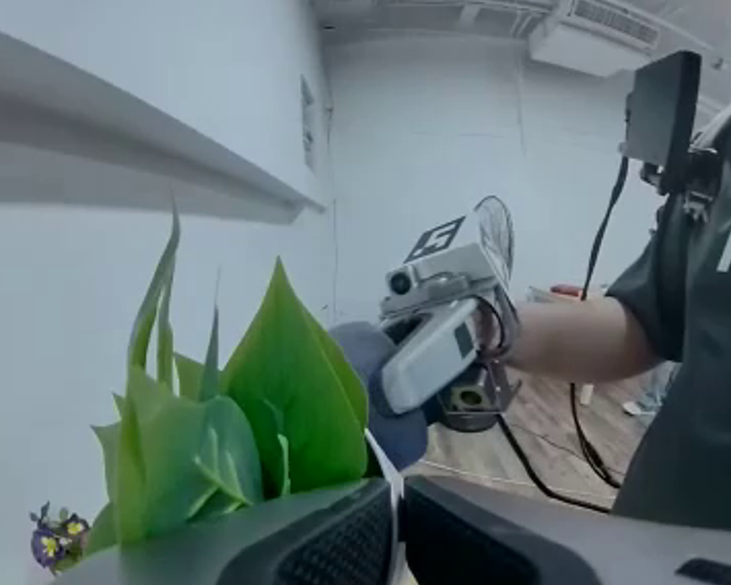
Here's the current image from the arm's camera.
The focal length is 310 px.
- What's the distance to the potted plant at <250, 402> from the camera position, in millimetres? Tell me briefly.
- Relative to the camera, the potted plant at <250, 402> sits at a depth of 106 mm.
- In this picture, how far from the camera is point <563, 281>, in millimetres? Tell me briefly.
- From where the picture was taken, point <563, 281> is about 2631 mm away.
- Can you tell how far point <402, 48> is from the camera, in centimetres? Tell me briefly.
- From the viewpoint of this photo, point <402, 48> is 254.2 cm away.
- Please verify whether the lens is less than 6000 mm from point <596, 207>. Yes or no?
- yes
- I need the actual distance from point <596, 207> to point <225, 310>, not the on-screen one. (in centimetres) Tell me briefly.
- The straight-line distance between point <596, 207> and point <225, 310> is 324.9 cm.
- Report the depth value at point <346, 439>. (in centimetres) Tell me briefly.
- The z-distance from the camera to point <346, 439> is 10.0 cm.
